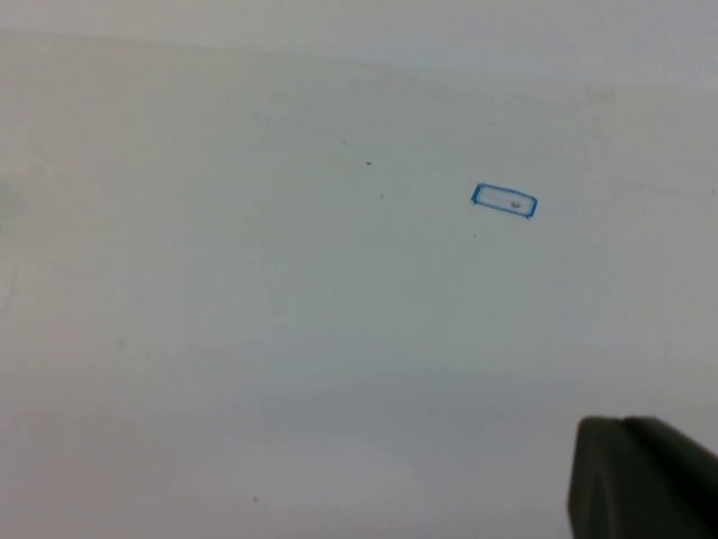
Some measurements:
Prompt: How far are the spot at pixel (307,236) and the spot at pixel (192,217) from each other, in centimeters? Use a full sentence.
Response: The spot at pixel (307,236) and the spot at pixel (192,217) sit about 6.3 centimetres from each other.

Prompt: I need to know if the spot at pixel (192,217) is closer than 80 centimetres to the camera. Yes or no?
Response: Yes

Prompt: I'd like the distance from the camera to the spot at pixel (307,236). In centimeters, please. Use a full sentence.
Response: The spot at pixel (307,236) has a depth from the camera of 35.7 centimetres.

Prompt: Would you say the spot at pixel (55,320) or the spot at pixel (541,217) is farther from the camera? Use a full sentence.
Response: Out of the spot at pixel (55,320) and the spot at pixel (541,217), the one further from the camera is the spot at pixel (541,217).

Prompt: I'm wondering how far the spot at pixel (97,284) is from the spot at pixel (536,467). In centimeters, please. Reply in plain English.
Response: Straight-line distance, the spot at pixel (536,467) to the spot at pixel (97,284): 21.0 centimetres.

